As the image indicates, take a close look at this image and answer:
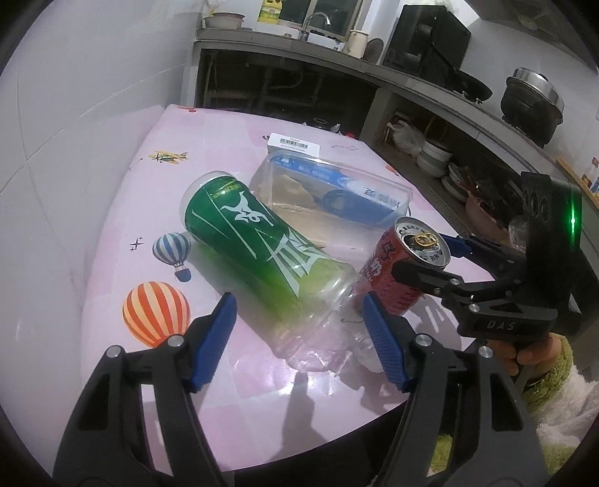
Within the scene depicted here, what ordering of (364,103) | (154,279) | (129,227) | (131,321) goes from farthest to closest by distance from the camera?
(364,103), (129,227), (154,279), (131,321)

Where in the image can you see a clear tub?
[330,195]

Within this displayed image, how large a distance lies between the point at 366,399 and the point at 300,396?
0.175 ft

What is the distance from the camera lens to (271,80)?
113.3cm

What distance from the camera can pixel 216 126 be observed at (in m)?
0.425

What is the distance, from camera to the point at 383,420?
0.131 meters

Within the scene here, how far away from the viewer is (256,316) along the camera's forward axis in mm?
175

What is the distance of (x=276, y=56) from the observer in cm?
85.6

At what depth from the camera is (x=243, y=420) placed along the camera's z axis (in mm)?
114

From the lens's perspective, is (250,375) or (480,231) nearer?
(250,375)

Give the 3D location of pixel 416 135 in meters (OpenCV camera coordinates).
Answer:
(0.554, -0.499, 0.930)

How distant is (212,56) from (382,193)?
1391mm

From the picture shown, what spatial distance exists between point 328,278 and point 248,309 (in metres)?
0.075

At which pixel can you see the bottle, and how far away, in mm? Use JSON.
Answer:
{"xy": [262, 262], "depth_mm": 152}

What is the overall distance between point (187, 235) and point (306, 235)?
0.128 m

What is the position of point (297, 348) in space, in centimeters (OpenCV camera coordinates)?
(-0.2, 8.4, 16.4)

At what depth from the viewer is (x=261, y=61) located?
896mm

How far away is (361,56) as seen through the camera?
3.926ft

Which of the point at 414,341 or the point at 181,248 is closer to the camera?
the point at 414,341

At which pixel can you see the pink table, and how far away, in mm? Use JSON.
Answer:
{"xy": [112, 232], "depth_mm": 182}
